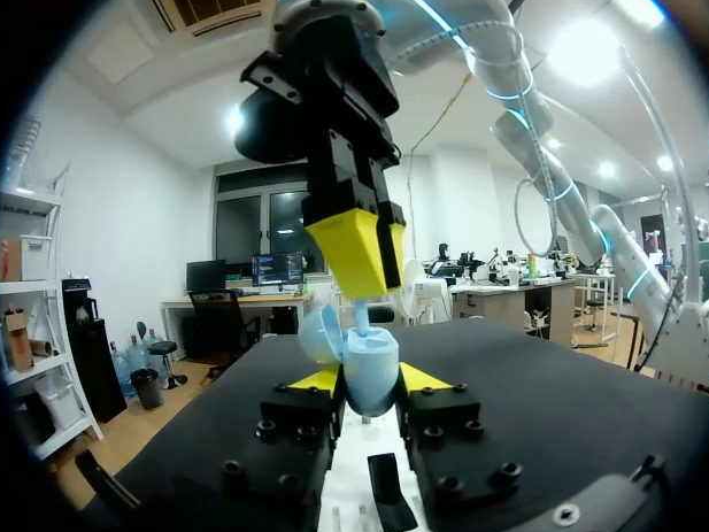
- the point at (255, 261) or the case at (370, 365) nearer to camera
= case at (370, 365)
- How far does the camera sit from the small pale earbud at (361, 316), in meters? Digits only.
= 0.11
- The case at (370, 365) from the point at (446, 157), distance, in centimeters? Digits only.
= 320
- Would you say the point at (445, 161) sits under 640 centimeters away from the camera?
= yes
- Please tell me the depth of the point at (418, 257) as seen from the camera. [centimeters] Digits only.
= 286
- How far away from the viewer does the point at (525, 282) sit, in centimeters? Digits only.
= 146
